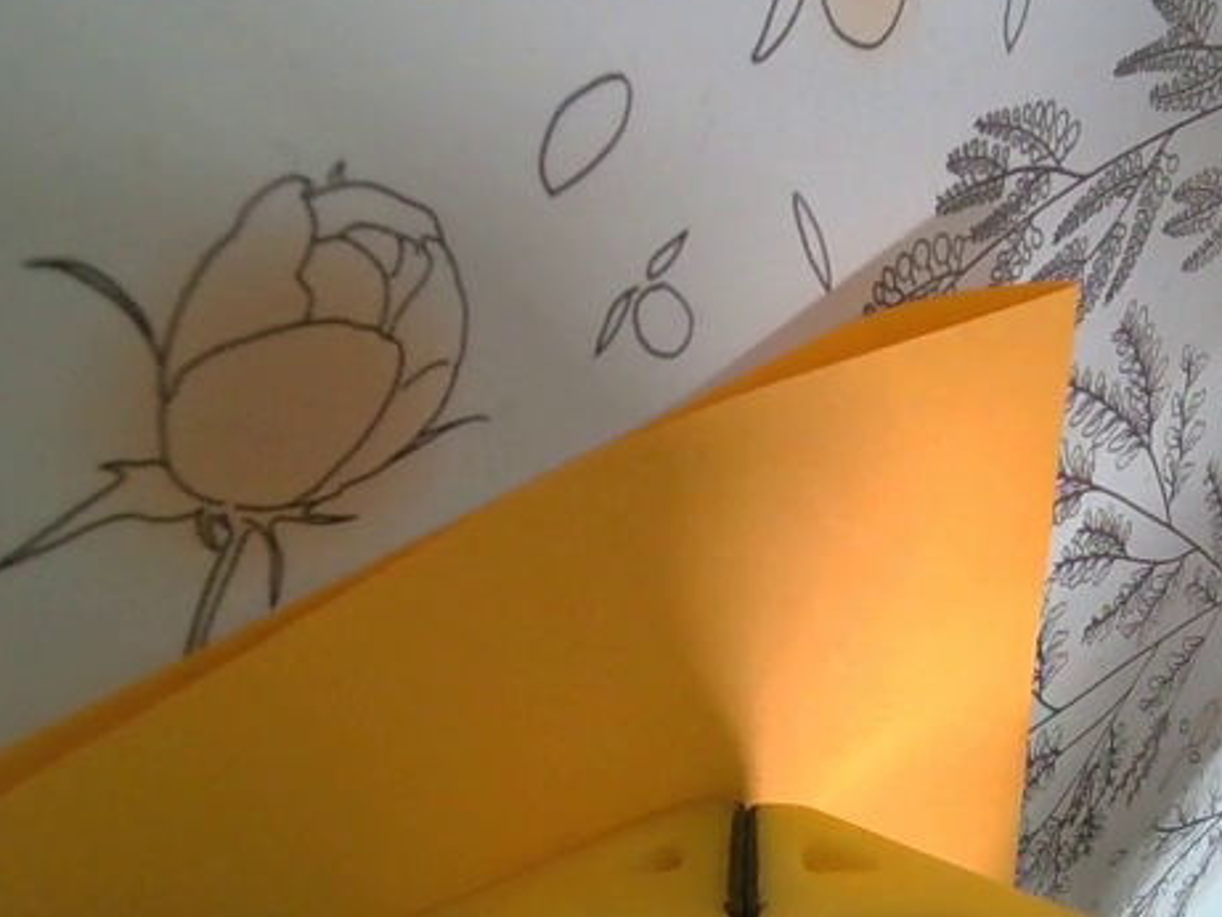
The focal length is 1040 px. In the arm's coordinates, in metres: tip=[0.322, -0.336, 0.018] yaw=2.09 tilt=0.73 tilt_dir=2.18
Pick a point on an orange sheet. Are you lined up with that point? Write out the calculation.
Orange sheet: at (775, 597)
Going straight down, the gripper lands at: (733, 844)
Offset right in the image ≈ 0.004 m
Offset up in the image ≈ 0.025 m
Image right, in the arm's axes = (cos(yaw), sin(yaw)) = (cos(2.09), sin(2.09)) = (-0.496, 0.868)
Image up, in the arm's axes = (-sin(yaw), cos(yaw)) = (-0.868, -0.496)
Move = offset right × image right + offset up × image up = 0.004 × (-0.496, 0.868) + 0.025 × (-0.868, -0.496) = (-0.024, -0.009) m
Goal = tip + move = (0.322, -0.336) + (-0.024, -0.009) = (0.298, -0.345) m
Length of the move = √((-0.024)² + (-0.009)²) = 0.026 m
Lined up (within 0.02 m)? 0.026 ≥ 0.02, so no
